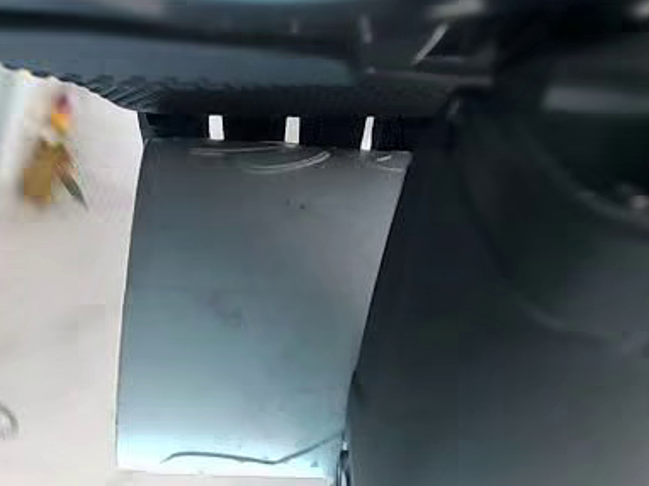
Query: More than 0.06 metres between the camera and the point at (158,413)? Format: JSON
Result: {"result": true}
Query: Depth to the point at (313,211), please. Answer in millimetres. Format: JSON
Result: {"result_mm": 92}
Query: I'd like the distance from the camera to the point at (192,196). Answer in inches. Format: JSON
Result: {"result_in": 3.5}
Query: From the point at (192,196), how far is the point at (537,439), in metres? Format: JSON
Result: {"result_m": 0.064}
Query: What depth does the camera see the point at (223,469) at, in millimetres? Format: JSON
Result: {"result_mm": 89}
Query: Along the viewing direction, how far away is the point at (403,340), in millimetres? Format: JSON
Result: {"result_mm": 64}
